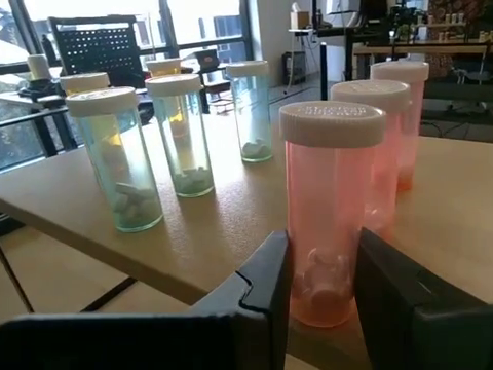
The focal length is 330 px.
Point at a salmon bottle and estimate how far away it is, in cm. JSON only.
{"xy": [332, 210], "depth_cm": 8.4}
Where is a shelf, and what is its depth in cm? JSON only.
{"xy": [489, 222], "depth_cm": 14.3}
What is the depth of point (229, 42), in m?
4.705
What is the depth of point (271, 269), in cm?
7.5
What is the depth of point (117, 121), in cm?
13.3
